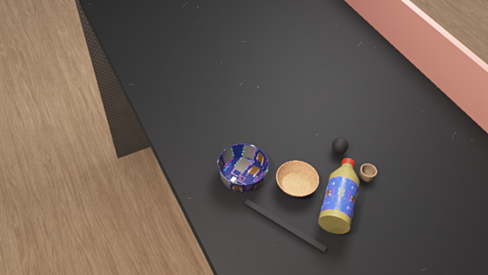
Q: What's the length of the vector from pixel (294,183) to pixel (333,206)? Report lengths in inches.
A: 5 inches
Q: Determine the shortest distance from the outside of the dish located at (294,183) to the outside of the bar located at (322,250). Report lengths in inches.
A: 2 inches
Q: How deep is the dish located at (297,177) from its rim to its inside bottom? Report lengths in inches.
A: 1 inch
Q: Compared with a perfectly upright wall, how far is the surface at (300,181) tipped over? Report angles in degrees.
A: 90°
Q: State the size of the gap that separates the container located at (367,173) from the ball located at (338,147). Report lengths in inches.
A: 2 inches
